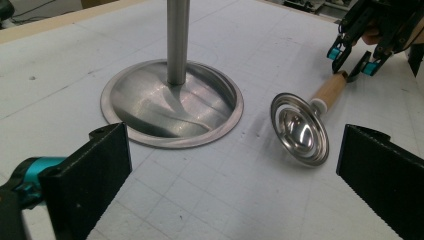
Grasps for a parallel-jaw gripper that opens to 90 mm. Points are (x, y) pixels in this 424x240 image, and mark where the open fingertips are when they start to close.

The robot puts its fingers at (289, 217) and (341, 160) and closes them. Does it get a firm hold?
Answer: No

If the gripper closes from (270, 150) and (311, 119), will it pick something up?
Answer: Yes

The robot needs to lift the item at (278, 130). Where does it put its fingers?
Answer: [[257, 137], [339, 140]]

